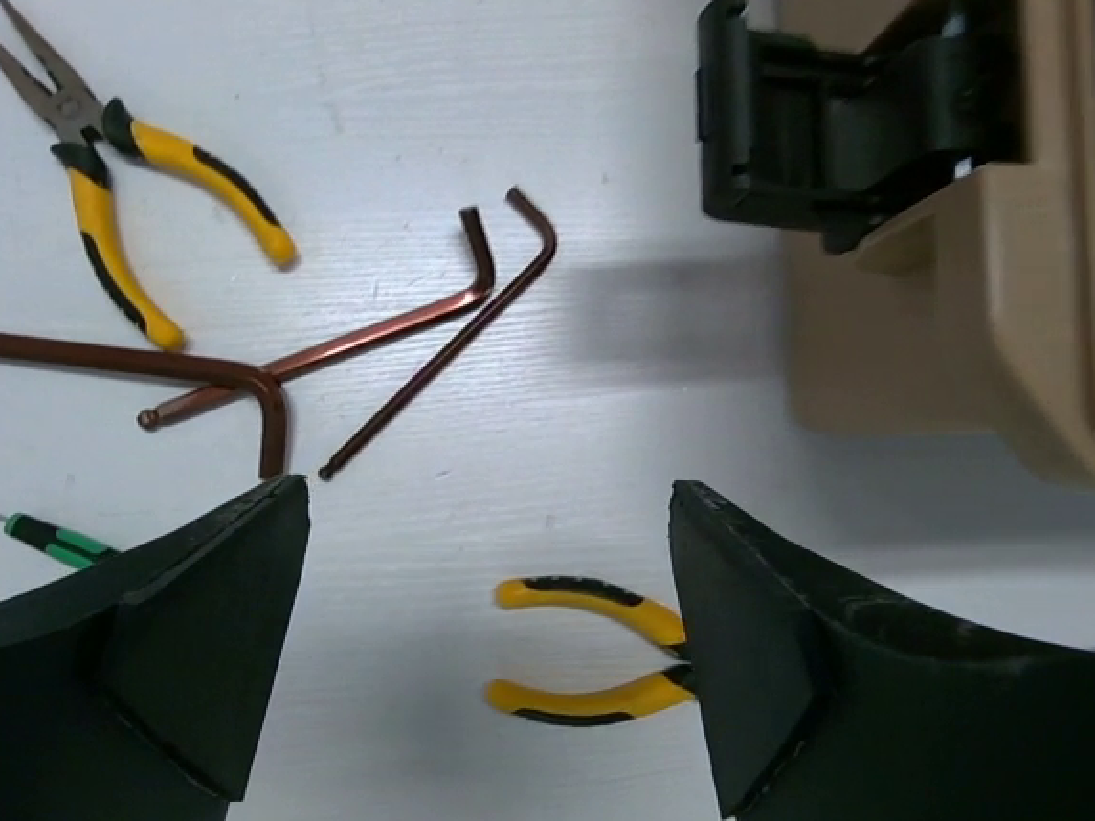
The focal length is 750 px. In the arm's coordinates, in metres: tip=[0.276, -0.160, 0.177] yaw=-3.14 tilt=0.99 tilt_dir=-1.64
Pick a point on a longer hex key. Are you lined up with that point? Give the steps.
Longer hex key: pixel (87, 355)
Going straight down, the gripper lands at: (459, 490)
Offset right in the picture: about -0.152 m
Offset up in the picture: about 0.053 m
Picture right, in the arm's axes = (cos(yaw), sin(yaw)) = (cos(-3.14), sin(-3.14)) = (-1.000, -0.002)
Picture up, in the arm's axes = (-sin(yaw), cos(yaw)) = (0.002, -1.000)
Move = offset right * picture right + offset up * picture up = -0.152 * (-1.000, -0.002) + 0.053 * (0.002, -1.000) = (0.152, -0.053) m
Goal = tip + move = (0.276, -0.160) + (0.152, -0.053) = (0.428, -0.213) m
Length of the move = sqrt(0.152^2 + (-0.053)^2) = 0.161 m
Lined up (within 0.02 m)? 0.161 >= 0.02, so no
